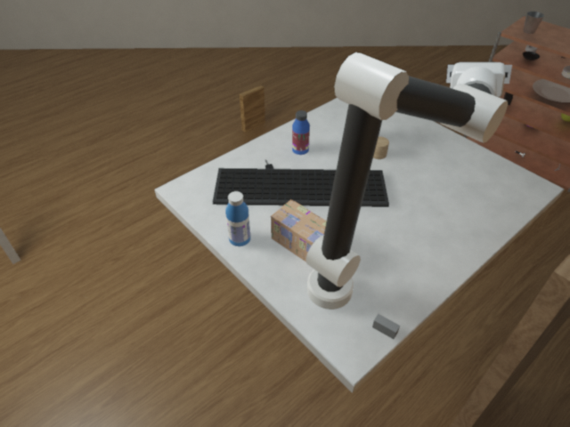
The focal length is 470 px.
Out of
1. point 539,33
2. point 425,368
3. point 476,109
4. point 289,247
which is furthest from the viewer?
point 539,33

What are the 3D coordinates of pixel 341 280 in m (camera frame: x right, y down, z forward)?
(0.106, 0.126, 0.875)

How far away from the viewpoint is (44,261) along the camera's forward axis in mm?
2179

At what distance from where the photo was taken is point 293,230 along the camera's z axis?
3.246 feet

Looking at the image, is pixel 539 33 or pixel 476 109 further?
pixel 539 33

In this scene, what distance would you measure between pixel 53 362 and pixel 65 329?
0.146m

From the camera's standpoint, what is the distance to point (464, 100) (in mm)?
711

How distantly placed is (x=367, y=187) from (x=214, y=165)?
0.413 meters

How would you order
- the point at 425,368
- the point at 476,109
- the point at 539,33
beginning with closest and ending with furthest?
the point at 476,109, the point at 425,368, the point at 539,33

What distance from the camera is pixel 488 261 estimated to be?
104.3 centimetres

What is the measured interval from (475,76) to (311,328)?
1.802 ft

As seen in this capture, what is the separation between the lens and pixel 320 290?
93.0 cm

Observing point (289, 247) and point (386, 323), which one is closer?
point (386, 323)

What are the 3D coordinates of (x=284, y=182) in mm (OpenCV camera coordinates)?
(-1, -78, 1186)

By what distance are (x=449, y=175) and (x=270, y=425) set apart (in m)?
1.072

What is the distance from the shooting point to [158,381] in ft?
5.814

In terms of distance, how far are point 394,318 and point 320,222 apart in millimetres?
249

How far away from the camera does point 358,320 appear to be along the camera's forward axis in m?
0.922

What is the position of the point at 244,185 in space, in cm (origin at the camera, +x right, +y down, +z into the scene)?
(-10.2, -7.1, 117.8)

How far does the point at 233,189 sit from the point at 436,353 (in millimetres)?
1180

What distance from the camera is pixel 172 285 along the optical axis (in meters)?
2.087

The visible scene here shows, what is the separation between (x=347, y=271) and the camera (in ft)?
2.873

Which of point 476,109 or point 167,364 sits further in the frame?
point 167,364
